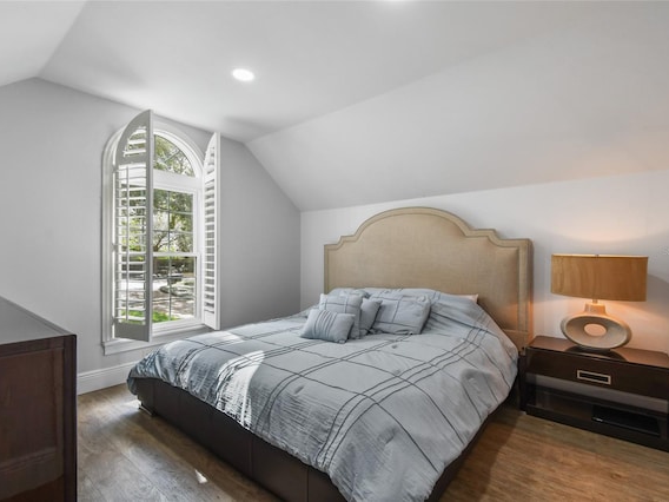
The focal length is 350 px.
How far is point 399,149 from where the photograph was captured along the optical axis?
3.53 meters

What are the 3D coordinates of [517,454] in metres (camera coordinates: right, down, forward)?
(1.12, 1.24, 2.19)

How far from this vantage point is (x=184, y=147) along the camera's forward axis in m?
3.78

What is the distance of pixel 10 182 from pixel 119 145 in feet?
2.69

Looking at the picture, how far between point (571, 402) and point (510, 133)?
7.19 feet

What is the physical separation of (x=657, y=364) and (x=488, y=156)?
1960 millimetres

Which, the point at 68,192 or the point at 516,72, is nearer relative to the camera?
the point at 516,72

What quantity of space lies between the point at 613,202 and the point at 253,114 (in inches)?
126

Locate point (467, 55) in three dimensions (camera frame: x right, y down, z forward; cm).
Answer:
(90, -133, 243)

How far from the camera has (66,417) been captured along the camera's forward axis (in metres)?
0.74

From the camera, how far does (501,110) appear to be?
2.83 meters

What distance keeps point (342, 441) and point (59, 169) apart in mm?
3094

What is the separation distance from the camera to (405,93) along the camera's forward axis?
2.93 m

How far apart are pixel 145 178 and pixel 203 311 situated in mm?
1466

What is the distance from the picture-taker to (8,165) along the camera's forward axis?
8.66 ft

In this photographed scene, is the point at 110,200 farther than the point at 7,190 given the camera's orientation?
Yes

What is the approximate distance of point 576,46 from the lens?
2.21 metres

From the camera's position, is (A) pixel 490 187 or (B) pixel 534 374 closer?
(B) pixel 534 374

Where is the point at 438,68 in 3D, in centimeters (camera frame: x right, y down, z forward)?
(76, -133, 260)

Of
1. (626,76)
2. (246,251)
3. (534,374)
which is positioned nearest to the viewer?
(626,76)

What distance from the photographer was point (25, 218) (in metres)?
2.71

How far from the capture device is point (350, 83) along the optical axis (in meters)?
2.80

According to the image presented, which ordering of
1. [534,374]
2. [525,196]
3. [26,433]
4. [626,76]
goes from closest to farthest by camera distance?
1. [26,433]
2. [626,76]
3. [534,374]
4. [525,196]
